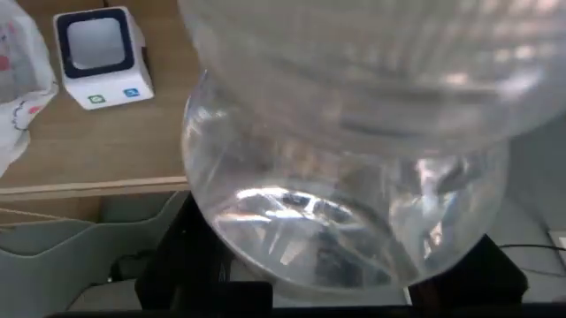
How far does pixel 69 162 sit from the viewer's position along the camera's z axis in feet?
1.298

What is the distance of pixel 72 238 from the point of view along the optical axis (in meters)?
1.008

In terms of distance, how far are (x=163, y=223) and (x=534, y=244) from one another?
4.988ft

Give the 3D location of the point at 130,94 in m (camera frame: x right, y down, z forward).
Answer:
(-0.210, -0.089, 0.397)

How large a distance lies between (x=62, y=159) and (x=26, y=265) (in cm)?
88.2

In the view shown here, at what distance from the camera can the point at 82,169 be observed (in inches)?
15.50

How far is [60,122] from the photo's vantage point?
413 mm

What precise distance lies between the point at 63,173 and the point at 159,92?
17.3cm

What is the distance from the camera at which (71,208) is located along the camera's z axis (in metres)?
0.881

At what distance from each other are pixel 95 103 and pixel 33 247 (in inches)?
36.79

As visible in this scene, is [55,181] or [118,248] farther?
[118,248]

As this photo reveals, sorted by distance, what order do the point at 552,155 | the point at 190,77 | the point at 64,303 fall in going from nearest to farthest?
1. the point at 190,77
2. the point at 64,303
3. the point at 552,155

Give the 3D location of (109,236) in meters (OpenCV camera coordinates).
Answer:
(-0.614, 0.275, 1.018)

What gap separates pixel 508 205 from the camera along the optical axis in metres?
1.264

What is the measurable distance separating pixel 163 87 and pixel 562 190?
67.93 inches

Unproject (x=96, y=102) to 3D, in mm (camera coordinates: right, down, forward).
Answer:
(-253, -77, 390)

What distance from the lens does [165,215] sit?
3.457 ft

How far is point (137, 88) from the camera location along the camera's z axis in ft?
1.278

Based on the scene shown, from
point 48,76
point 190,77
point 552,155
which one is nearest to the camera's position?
point 48,76

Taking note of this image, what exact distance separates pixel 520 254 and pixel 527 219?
6.54 inches

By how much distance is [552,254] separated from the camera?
1.204 metres

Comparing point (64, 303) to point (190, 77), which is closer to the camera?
point (190, 77)

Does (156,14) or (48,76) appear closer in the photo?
(48,76)
